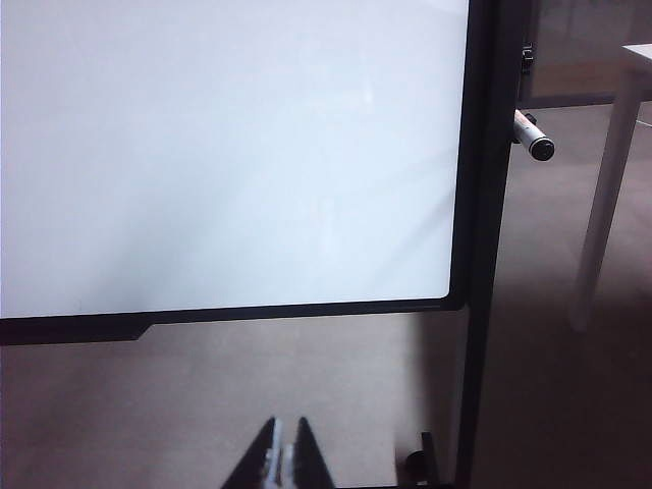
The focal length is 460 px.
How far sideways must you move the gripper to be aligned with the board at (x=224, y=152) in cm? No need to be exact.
Left 9 cm

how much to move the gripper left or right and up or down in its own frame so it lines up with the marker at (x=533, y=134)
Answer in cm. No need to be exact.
Right 15 cm, down 3 cm

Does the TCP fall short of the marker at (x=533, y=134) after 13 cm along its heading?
Yes

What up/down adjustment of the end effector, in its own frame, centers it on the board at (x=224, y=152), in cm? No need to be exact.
Down 6 cm

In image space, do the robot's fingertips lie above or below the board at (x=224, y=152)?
Below

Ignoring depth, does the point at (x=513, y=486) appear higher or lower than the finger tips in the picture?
Lower

